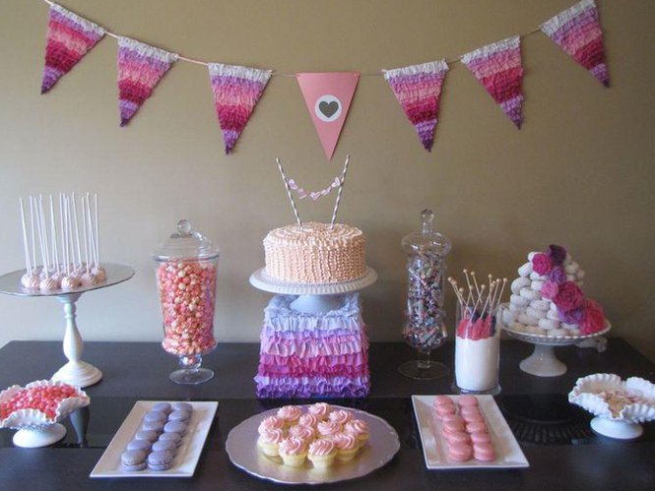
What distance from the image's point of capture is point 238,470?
1.10 metres

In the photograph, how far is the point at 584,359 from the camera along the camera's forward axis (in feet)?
5.15

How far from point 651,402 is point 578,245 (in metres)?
0.56

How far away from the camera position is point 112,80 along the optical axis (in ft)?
5.34

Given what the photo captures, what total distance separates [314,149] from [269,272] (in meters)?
0.41

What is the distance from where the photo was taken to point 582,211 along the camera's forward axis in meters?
1.68

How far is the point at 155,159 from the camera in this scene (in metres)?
1.66

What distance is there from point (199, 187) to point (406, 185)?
0.57m

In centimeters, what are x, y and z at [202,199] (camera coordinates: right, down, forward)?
(-35, -13, 168)

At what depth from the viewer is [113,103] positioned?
164 centimetres

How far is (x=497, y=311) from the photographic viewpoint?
138 centimetres

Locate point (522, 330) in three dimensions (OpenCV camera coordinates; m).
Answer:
(0.47, 0.20, 1.46)

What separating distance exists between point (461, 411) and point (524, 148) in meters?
0.77

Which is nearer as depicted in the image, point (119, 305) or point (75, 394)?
point (75, 394)

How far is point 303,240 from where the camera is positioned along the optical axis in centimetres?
136

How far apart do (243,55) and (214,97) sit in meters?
0.14

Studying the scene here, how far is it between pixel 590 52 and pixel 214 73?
3.26 ft

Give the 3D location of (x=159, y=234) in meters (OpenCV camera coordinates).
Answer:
(-0.47, -0.03, 1.70)

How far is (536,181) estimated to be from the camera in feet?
5.45

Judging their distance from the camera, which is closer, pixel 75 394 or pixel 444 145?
pixel 75 394
